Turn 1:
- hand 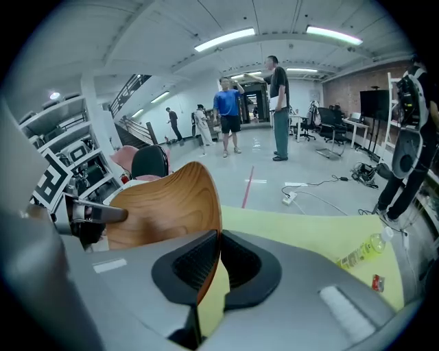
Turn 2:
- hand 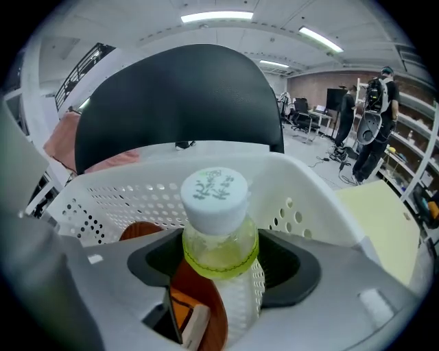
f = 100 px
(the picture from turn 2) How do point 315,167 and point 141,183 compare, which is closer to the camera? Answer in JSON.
{"estimate": "point 141,183"}
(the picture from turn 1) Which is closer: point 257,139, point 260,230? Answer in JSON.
{"estimate": "point 260,230"}
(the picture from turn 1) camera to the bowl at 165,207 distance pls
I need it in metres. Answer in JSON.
{"estimate_m": 0.16}
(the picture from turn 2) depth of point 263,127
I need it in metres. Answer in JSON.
{"estimate_m": 0.13}
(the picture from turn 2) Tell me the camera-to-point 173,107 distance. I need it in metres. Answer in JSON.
{"estimate_m": 0.13}
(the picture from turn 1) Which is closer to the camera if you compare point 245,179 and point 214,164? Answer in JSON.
{"estimate": "point 245,179"}
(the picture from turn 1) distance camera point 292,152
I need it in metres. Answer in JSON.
{"estimate_m": 1.95}
